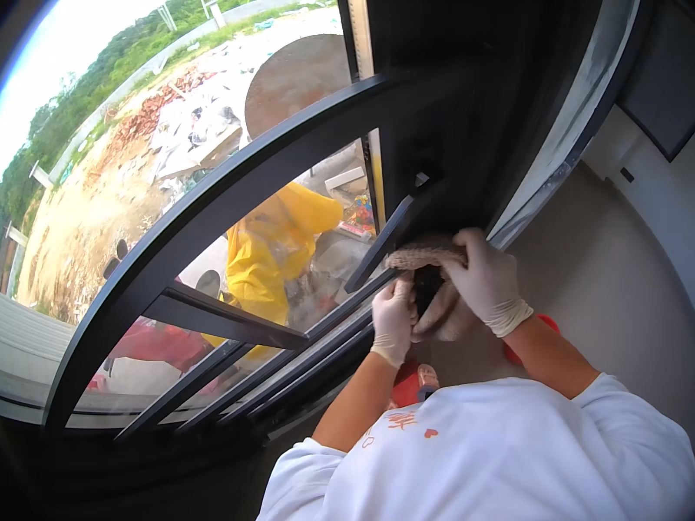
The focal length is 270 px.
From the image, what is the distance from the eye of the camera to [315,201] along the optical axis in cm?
120.4

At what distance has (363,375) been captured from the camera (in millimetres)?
340

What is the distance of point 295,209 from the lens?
1152 millimetres

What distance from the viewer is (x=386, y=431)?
22.7 cm

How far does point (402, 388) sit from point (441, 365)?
82.4cm

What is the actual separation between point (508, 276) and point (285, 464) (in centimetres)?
36.8

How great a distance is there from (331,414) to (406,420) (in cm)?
13.5

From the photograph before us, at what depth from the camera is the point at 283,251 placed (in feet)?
3.553

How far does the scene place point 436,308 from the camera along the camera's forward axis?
0.454 m

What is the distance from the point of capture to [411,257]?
0.321 metres

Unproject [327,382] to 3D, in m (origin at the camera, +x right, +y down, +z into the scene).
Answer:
(-0.057, 0.321, 0.653)

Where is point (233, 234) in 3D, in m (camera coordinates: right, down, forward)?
(-0.475, -0.106, 1.037)

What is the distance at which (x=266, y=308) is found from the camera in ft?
3.004

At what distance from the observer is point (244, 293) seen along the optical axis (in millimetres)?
902

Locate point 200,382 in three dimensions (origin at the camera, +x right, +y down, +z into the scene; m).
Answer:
(-0.143, 0.115, 0.207)
